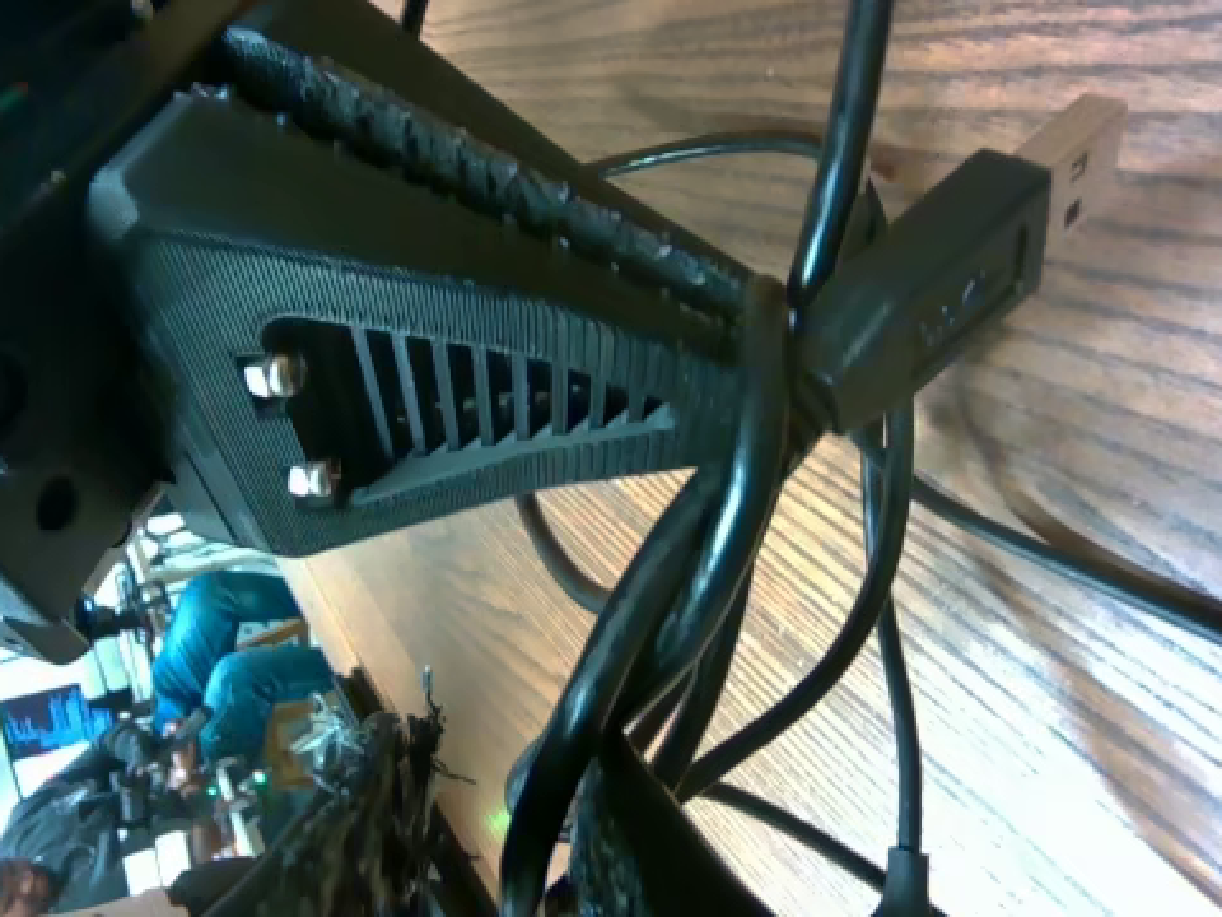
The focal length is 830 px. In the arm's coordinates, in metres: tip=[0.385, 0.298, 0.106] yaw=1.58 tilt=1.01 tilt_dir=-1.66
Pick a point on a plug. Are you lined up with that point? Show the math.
Plug: pixel (950, 268)
Going straight down, the gripper lands at: (1035, 534)
Offset right in the picture ≈ 0.012 m (measured in the arm's xy plane; from this camera angle, the point appears left of the landing spot)
Offset up in the picture ≈ 0.054 m
Picture right, in the arm's axes = (cos(yaw), sin(yaw)) = (cos(1.58), sin(1.58)) = (-0.009, 1.000)
Picture up, in the arm's axes = (-sin(yaw), cos(yaw)) = (-1.000, -0.009)
Move = offset right * picture right + offset up * picture up = 0.012 * (-0.009, 1.000) + 0.054 * (-1.000, -0.009) = (-0.054, 0.012) m
Goal = tip + move = (0.385, 0.298) + (-0.054, 0.012) = (0.331, 0.310) m
Length of the move = sqrt((-0.054)^2 + 0.012^2) = 0.055 m
Lined up (within 0.02 m)? 0.055 >= 0.02, so no
